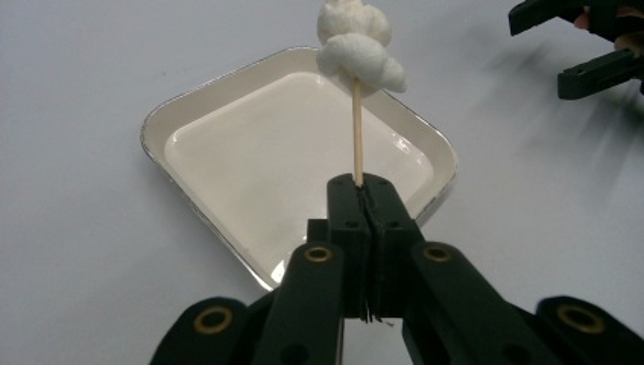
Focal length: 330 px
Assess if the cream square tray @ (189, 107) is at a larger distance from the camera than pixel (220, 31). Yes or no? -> no
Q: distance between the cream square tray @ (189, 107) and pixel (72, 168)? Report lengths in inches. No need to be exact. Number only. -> 3
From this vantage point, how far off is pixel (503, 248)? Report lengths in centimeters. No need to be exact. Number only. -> 20
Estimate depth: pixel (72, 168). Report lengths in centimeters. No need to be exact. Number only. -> 18
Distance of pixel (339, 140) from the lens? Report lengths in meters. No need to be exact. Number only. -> 0.22
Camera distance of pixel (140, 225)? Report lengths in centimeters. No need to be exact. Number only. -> 17
